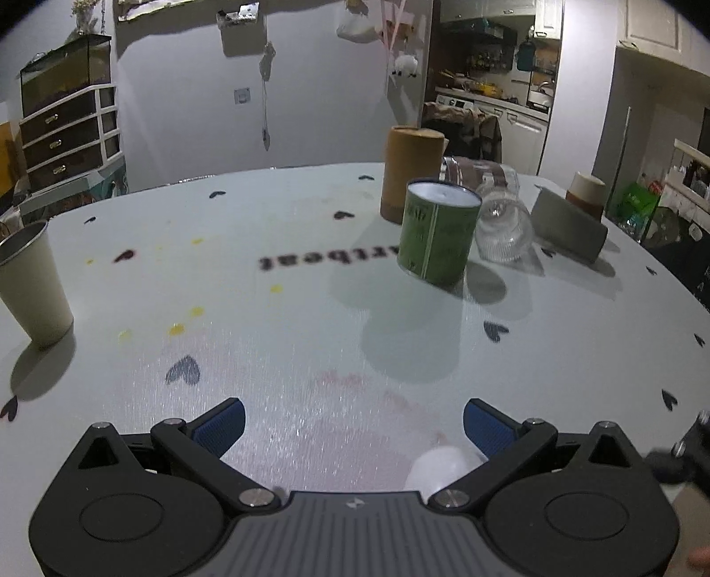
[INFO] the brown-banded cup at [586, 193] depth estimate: 38.6 centimeters.
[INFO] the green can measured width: 6.7 centimeters.
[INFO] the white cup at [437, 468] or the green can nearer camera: The white cup.
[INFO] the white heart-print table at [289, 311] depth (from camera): 27.1 centimeters.
